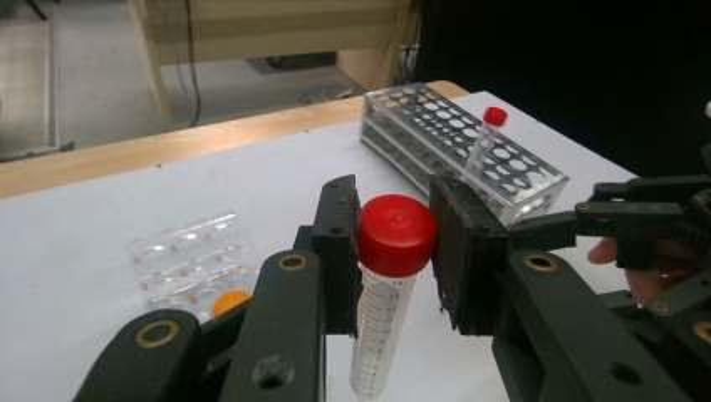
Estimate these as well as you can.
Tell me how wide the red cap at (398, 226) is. 0.019 metres.
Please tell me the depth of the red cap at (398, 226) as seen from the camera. 0.093 metres.
